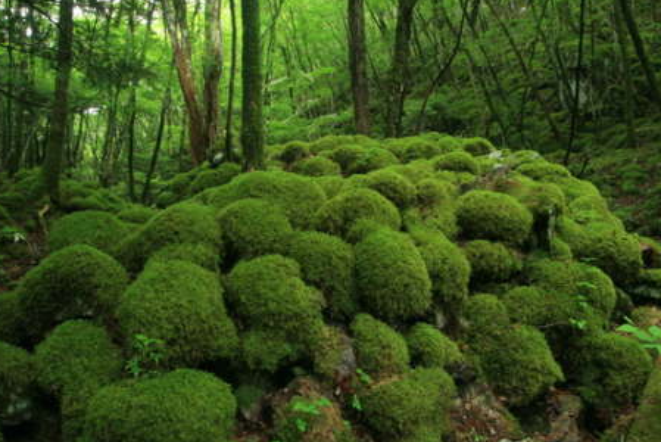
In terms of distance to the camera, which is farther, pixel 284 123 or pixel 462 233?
pixel 284 123

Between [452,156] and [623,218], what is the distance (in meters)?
3.93

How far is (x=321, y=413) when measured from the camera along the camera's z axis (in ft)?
8.66

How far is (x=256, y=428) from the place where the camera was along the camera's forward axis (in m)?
2.68

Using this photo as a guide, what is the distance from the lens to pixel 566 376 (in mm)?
3743

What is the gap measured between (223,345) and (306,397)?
0.69 meters

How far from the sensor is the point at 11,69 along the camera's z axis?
18.6 feet

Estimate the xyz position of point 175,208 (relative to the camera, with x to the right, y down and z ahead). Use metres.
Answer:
(-1.44, -0.10, 3.94)

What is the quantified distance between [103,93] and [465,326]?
5659 millimetres

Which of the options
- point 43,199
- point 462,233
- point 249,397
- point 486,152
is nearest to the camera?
point 249,397

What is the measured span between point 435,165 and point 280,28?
15611 mm

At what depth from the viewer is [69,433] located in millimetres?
2449

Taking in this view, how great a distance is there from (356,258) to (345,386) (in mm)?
1136

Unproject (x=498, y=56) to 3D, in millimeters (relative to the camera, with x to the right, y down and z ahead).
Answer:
(6088, -5888, 16062)

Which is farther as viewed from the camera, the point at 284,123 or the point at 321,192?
the point at 284,123

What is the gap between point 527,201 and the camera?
5.07 m

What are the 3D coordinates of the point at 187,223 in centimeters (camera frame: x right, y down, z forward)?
(-126, 3, 373)

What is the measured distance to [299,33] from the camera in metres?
20.8

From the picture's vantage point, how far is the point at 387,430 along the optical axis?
9.18ft

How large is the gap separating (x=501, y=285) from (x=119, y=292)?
11.5ft

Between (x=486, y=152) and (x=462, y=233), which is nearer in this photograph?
(x=462, y=233)

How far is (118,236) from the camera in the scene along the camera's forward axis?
450cm

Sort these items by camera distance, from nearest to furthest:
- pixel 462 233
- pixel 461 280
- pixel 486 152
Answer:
pixel 461 280, pixel 462 233, pixel 486 152
